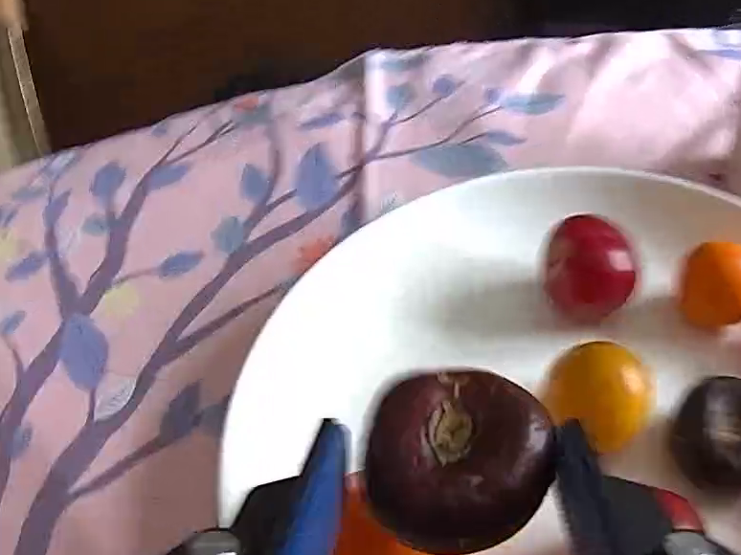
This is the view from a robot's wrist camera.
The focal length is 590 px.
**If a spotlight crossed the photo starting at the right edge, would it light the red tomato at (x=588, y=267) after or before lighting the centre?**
before

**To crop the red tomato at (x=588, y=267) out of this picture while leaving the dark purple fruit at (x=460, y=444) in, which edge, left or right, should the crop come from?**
right

